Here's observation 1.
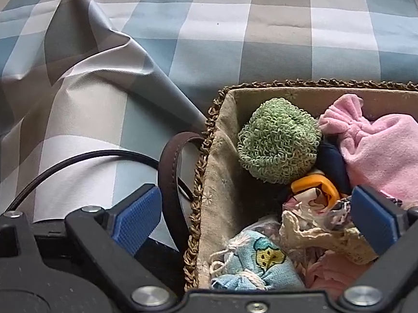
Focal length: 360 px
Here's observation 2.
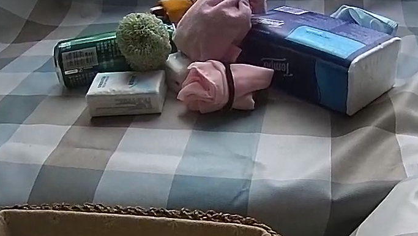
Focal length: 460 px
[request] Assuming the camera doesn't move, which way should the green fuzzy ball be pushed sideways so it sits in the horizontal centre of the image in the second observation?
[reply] right
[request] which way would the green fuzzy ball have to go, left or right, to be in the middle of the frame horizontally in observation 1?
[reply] left
